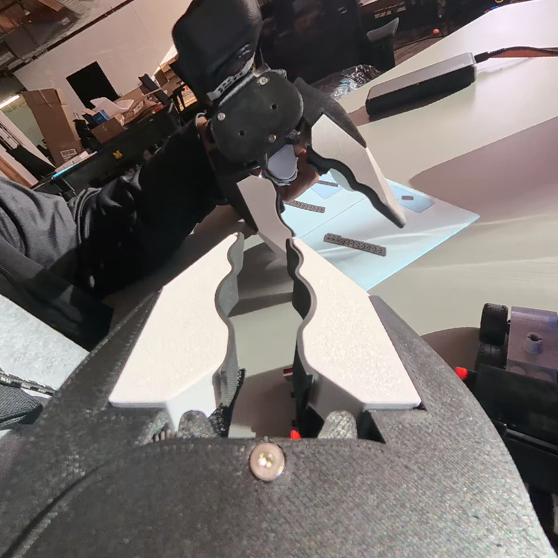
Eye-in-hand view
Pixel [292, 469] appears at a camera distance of 5.2 cm.
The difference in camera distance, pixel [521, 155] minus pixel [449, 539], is 19.4 cm.
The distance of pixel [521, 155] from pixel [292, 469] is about 30.4 cm.
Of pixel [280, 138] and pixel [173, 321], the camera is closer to pixel [173, 321].
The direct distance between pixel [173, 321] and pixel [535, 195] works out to 25.8 cm.
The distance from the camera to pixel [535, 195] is 21.0 cm.
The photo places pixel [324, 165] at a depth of 22.1 cm.
